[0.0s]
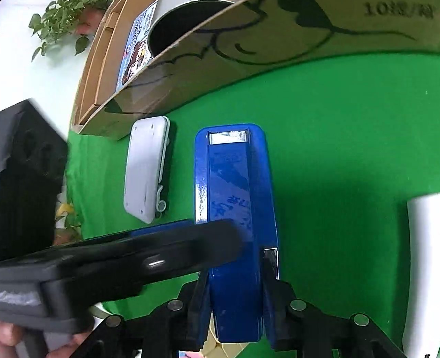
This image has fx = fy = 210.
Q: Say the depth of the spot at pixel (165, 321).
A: 6.1 centimeters
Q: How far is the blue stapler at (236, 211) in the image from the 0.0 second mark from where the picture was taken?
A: 10.3 centimeters
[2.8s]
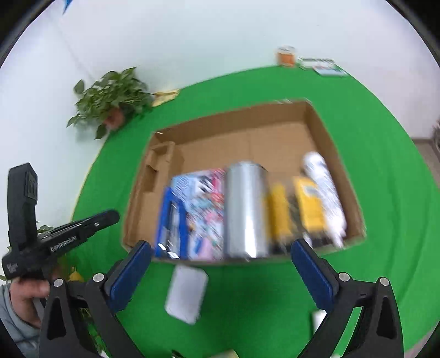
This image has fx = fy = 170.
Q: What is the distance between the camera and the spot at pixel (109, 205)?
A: 48.9 centimeters
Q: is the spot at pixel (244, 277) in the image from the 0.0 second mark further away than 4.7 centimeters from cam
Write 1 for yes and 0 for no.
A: 1
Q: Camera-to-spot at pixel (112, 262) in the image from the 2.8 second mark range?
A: 36.9 centimeters
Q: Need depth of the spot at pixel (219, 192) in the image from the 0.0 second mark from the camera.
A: 10.7 centimeters
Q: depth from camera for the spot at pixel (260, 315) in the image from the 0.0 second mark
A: 8.7 centimeters
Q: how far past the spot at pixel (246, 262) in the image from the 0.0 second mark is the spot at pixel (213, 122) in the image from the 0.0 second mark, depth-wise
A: 10.5 centimeters
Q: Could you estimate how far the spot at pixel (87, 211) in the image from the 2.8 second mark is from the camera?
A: 52.2 centimeters
